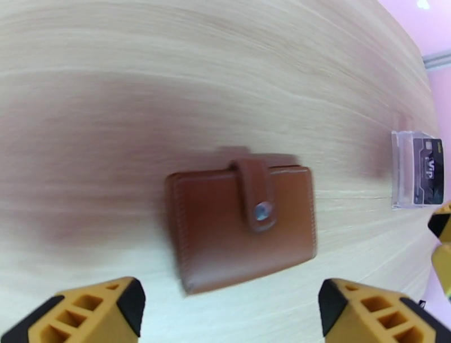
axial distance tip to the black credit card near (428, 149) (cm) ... 17.2
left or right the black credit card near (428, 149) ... right
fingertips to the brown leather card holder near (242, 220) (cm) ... 5.3
